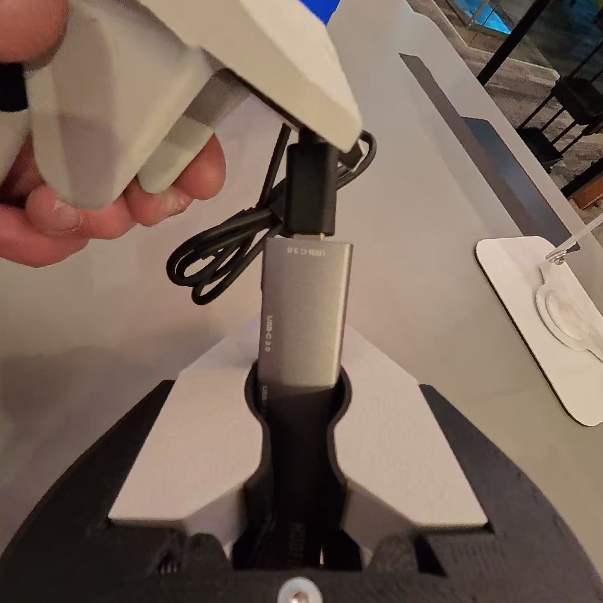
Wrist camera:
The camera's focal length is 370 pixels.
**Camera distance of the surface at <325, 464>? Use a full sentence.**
From where the picture was taken, the surface at <325, 464> is about 9.2 centimetres away.

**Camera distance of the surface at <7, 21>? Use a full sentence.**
From where the picture was taken, the surface at <7, 21> is about 7.1 centimetres away.

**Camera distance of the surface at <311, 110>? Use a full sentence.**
From where the picture was taken, the surface at <311, 110> is about 7.7 centimetres away.

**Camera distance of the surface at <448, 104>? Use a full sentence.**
From where the picture was taken, the surface at <448, 104> is about 60.9 centimetres away.

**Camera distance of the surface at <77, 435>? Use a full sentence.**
From where the picture was taken, the surface at <77, 435> is about 18.9 centimetres away.

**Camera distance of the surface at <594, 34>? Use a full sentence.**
From where the picture was taken, the surface at <594, 34> is about 462.7 centimetres away.

